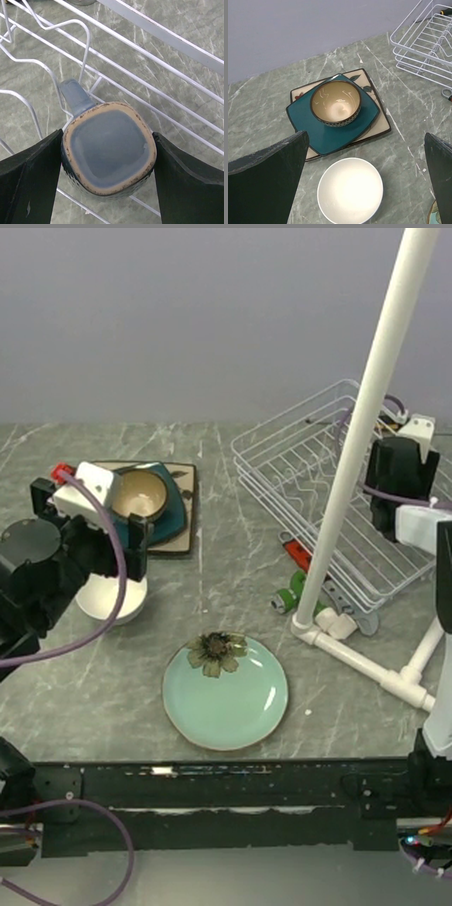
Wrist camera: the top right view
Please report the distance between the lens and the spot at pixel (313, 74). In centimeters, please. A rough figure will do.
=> 61cm.
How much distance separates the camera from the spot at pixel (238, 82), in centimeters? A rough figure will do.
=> 66cm.
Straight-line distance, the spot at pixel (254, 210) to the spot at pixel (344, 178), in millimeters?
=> 325mm.
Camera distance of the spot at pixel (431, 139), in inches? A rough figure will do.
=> 5in.
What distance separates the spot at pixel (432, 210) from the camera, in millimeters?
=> 344mm.
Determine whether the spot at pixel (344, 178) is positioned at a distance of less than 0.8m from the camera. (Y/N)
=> Y.
